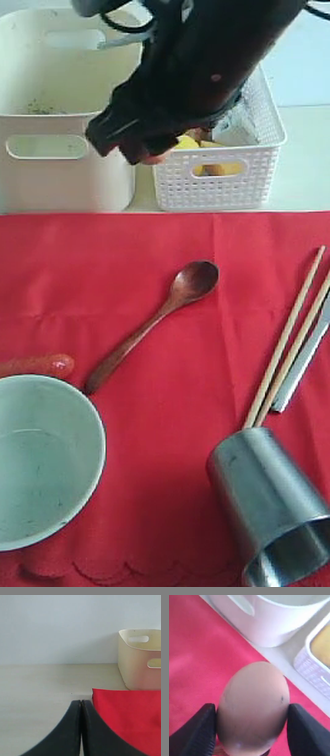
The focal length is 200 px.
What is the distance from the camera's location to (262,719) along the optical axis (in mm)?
103

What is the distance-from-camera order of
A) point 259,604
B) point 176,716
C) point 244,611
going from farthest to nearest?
point 176,716 → point 244,611 → point 259,604

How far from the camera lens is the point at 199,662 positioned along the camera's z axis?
293 mm

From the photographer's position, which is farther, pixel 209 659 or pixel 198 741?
pixel 209 659

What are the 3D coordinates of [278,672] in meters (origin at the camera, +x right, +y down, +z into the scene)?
(0.017, -0.002, 0.118)

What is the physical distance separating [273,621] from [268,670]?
0.098 metres

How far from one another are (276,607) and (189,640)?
0.170m

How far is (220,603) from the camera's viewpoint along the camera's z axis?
268mm

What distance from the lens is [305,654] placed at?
0.232 meters

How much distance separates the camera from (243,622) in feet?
0.845

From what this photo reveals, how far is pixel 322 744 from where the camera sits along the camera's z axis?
7.7 centimetres

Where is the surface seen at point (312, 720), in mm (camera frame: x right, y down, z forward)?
(30, 21, 97)

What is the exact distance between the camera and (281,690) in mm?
111

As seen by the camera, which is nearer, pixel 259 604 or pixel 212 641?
pixel 259 604

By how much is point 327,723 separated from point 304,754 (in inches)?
8.44

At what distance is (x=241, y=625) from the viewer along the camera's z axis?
271 mm

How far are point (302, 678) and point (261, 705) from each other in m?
0.214

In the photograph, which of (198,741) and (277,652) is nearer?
(198,741)

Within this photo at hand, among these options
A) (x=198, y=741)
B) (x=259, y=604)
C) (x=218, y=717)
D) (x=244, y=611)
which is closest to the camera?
(x=198, y=741)

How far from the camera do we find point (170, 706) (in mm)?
282

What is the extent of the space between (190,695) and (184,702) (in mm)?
11

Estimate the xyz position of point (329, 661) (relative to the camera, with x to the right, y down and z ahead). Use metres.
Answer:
(0.109, -0.019, 0.274)

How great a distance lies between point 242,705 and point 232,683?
0.016 meters
